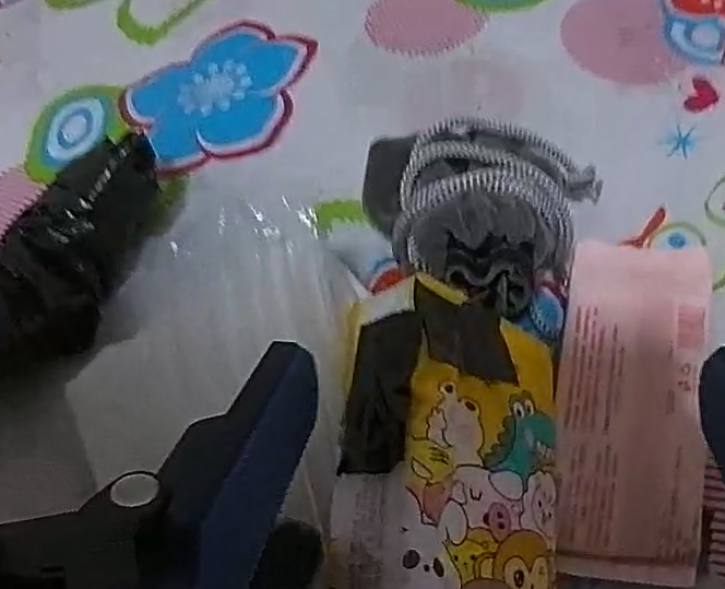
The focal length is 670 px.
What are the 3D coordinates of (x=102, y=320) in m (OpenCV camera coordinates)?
(-0.087, 0.011, 0.213)

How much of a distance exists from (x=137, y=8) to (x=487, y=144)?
0.24 meters

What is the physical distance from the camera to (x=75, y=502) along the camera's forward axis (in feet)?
0.59

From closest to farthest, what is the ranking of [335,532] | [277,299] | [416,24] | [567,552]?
[335,532] < [567,552] < [277,299] < [416,24]

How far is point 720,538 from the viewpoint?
14.1 centimetres

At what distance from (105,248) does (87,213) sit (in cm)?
1.3

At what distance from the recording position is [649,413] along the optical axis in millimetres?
152

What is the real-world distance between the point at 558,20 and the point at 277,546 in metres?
0.23

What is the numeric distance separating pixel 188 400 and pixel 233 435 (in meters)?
0.07

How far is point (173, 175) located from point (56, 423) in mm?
101

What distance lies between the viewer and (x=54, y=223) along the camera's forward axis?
0.20 m

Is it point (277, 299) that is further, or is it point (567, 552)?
point (277, 299)

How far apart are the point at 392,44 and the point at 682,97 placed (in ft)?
0.39

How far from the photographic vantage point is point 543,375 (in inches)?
6.14

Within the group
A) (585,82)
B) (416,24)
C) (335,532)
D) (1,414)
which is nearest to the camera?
(335,532)

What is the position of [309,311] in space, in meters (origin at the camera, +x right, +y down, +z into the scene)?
(-0.013, 0.004, 0.166)

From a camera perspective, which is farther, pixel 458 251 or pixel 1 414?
pixel 1 414

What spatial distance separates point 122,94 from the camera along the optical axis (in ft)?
0.92

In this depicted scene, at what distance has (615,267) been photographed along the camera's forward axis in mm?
177

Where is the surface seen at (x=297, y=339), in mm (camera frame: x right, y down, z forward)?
(-16, 11, 164)

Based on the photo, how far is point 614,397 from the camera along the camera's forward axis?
0.16m

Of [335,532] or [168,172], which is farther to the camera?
[168,172]

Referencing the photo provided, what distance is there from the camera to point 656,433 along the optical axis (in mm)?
150
